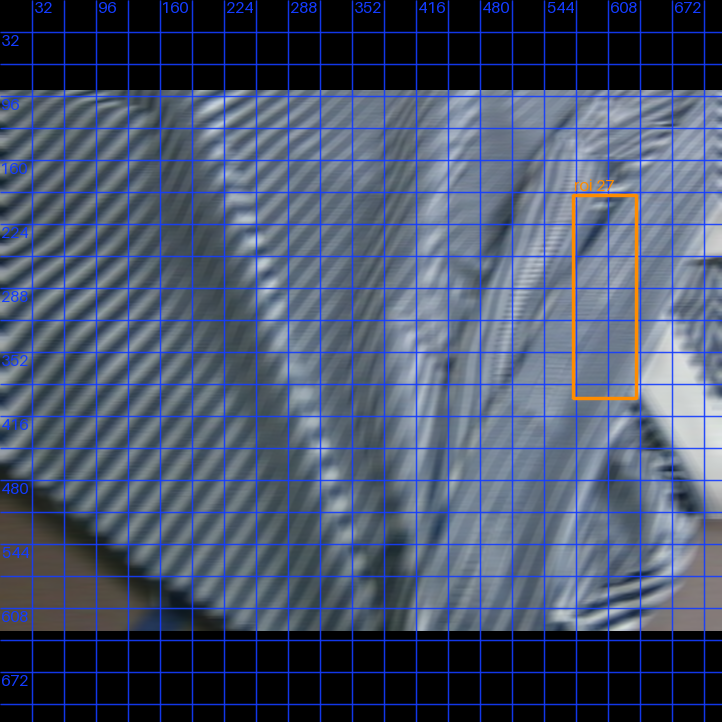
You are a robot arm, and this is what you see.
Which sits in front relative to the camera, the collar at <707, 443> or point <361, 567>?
point <361, 567>
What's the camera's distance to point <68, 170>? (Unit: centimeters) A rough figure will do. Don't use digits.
twenty centimetres
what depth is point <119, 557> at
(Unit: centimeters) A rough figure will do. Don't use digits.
seventeen centimetres
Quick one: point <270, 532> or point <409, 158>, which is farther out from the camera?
point <409, 158>
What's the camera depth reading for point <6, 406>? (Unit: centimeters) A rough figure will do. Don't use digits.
seventeen centimetres
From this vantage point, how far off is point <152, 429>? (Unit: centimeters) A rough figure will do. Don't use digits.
eighteen centimetres
